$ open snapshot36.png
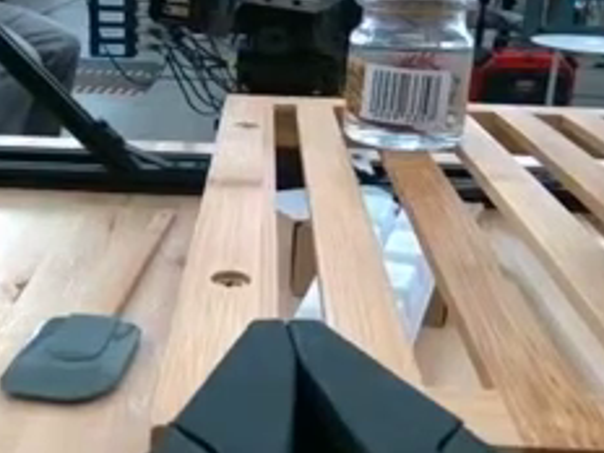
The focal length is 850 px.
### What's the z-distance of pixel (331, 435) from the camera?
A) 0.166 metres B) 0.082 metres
B) 0.082 metres

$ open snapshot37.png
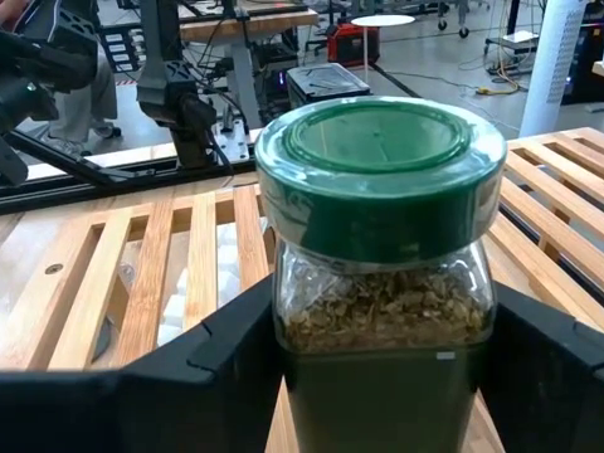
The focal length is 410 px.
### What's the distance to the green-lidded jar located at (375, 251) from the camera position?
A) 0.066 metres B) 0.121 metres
A) 0.066 metres

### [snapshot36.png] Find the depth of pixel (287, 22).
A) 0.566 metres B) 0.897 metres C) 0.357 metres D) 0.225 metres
A) 0.566 metres

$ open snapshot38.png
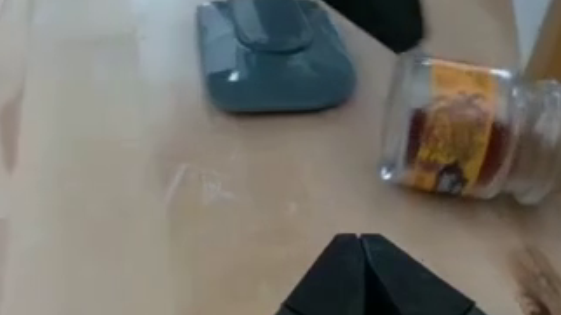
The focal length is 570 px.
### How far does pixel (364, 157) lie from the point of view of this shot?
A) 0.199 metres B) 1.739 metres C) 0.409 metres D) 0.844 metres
A) 0.199 metres

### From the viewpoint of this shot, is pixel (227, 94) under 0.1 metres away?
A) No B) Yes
A) No

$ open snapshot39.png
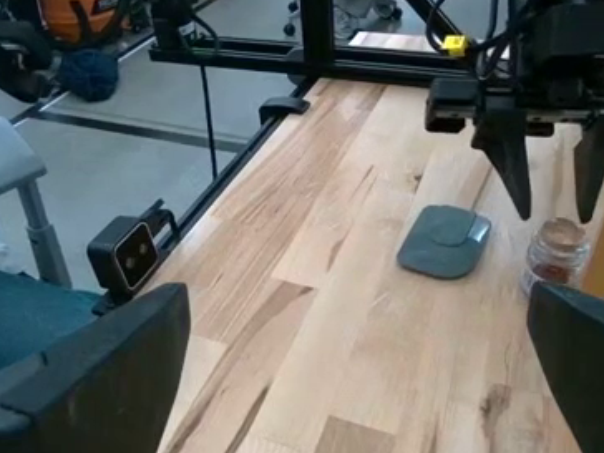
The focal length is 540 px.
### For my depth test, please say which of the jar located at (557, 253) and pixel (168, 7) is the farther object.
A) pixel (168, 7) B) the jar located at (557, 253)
A) pixel (168, 7)

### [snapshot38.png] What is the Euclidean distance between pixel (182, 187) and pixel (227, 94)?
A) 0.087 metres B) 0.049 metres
B) 0.049 metres

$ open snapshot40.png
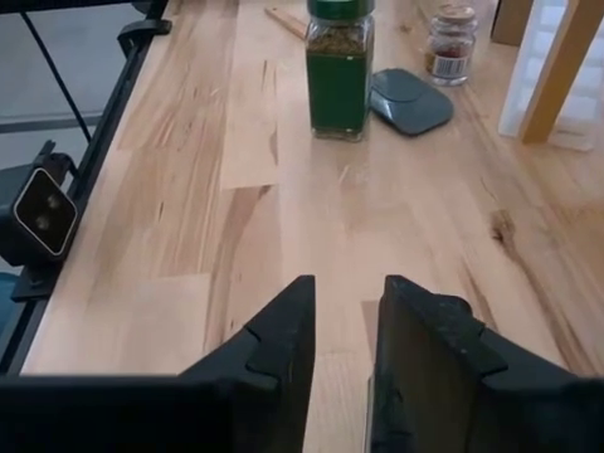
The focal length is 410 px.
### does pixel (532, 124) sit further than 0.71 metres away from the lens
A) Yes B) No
B) No

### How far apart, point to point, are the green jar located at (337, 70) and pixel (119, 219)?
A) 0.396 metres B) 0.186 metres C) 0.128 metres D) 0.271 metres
B) 0.186 metres

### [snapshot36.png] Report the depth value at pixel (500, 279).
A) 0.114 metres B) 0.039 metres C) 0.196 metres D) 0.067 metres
C) 0.196 metres

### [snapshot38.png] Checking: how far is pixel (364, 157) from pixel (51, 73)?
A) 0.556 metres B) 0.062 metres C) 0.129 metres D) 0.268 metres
C) 0.129 metres

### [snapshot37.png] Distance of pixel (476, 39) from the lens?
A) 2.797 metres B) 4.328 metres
B) 4.328 metres

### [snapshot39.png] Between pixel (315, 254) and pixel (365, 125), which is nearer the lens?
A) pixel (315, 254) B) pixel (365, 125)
A) pixel (315, 254)

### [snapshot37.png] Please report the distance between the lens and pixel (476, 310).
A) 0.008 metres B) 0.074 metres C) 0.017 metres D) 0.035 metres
B) 0.074 metres

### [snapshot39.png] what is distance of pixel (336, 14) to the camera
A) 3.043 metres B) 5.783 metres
A) 3.043 metres

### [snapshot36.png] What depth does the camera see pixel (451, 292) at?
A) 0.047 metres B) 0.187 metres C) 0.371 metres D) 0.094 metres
B) 0.187 metres

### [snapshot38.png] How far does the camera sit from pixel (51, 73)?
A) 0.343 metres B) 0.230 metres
B) 0.230 metres

